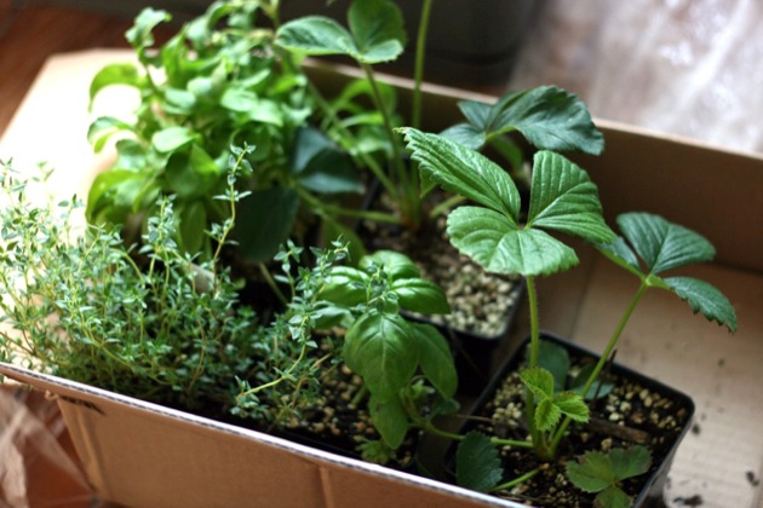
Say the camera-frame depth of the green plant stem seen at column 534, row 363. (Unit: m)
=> around 0.664 metres
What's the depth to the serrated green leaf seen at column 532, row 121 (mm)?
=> around 677 millimetres
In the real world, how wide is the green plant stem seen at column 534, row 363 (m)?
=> around 0.003 metres
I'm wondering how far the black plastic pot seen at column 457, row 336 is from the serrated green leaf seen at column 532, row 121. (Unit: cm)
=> around 12.8 centimetres
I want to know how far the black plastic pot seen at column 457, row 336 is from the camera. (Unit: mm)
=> around 749 millimetres
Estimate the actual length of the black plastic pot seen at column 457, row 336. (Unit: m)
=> around 0.106 metres
